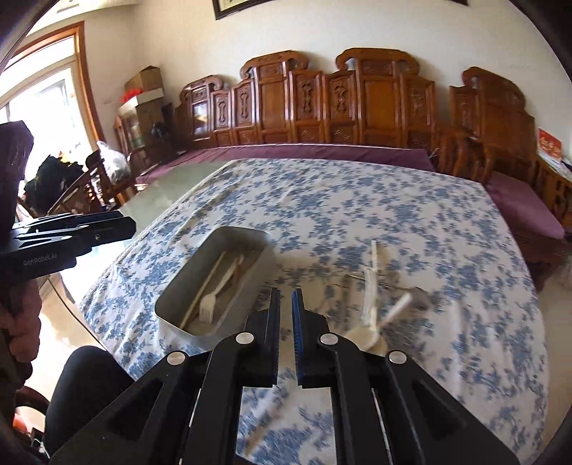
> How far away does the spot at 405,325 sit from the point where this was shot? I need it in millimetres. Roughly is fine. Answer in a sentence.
It's 254mm away.
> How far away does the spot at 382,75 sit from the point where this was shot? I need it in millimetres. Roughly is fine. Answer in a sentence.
It's 921mm away.
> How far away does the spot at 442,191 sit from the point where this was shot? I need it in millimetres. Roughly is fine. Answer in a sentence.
It's 497mm away.
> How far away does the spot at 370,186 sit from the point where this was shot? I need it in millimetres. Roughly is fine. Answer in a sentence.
It's 551mm away.
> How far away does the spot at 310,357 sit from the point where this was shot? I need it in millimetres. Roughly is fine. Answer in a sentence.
It's 73mm away.
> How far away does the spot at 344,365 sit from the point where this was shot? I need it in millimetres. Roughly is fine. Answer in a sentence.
It's 63mm away.
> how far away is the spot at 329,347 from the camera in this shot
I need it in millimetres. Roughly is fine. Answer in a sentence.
The spot at 329,347 sits about 73mm away.
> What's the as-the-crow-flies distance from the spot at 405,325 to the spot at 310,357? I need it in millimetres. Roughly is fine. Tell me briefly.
Around 250mm.
